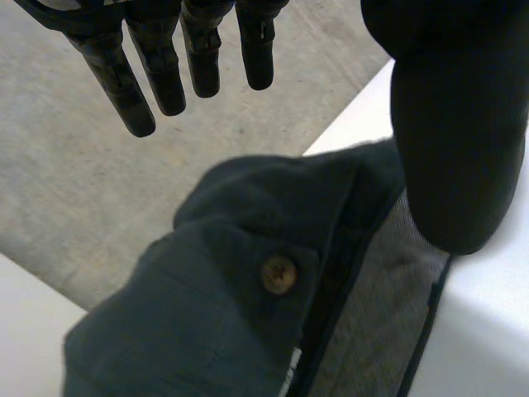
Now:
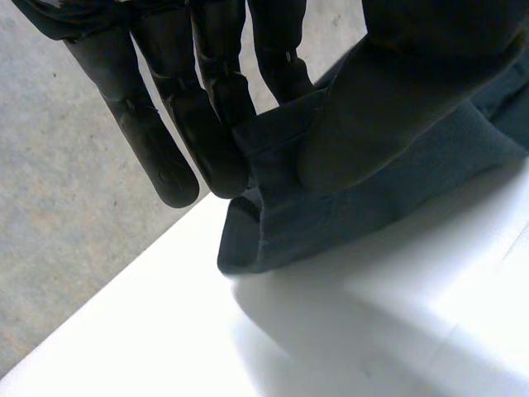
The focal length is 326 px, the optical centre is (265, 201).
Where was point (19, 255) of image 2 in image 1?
[152, 192]
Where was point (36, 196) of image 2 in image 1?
[163, 126]
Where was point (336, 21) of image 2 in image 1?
out of view
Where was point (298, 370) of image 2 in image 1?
out of view
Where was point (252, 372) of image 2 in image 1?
out of view
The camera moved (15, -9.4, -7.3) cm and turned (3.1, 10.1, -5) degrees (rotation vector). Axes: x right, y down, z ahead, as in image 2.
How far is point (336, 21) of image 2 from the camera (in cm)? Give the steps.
Same point in image 1: out of view, so can't triangulate
Depth by eye: about 74.7 cm
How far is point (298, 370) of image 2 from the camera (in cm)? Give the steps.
Same point in image 1: out of view, so can't triangulate
Depth by eye: about 18.5 cm
